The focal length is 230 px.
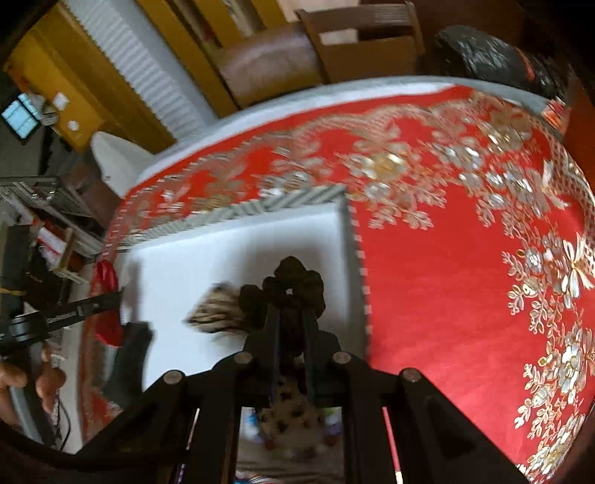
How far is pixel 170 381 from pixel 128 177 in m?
0.927

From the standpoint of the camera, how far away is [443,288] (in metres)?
0.148

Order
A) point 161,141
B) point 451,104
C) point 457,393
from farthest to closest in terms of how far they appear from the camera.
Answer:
point 161,141
point 451,104
point 457,393

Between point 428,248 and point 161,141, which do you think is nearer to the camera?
point 428,248

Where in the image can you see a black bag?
(483, 56)

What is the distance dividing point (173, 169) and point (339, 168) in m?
0.330

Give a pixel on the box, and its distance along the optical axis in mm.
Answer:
(260, 212), 219 mm

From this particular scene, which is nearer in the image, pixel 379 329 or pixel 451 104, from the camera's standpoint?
pixel 379 329

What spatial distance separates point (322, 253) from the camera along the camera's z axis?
19.6 cm

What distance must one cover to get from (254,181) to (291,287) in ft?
0.602

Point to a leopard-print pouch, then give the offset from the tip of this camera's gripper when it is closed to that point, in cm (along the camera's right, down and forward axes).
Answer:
(215,311), offset (-5.8, 0.9, 4.2)

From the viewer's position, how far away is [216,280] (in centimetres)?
22.3

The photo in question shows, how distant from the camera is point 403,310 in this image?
154 mm

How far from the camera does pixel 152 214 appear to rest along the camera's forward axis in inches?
13.45

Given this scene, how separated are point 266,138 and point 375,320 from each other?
0.966 ft

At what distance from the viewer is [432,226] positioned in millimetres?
172

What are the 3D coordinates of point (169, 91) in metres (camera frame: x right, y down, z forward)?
(-0.503, -0.698, 0.689)

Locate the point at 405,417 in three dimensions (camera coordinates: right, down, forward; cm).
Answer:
(3.7, 5.1, 5.1)

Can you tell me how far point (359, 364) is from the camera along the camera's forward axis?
0.245 feet

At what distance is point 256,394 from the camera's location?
2.57 inches
